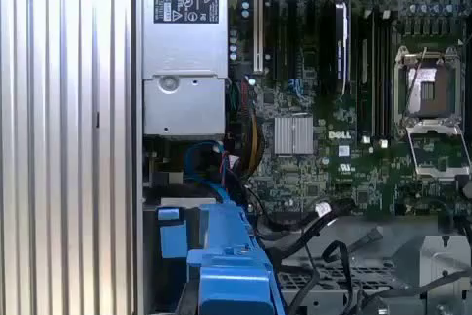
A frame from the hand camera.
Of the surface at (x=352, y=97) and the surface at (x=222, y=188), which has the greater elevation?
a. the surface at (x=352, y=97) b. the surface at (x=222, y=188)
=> b
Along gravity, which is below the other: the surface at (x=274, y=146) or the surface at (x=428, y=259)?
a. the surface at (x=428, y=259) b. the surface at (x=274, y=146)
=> b
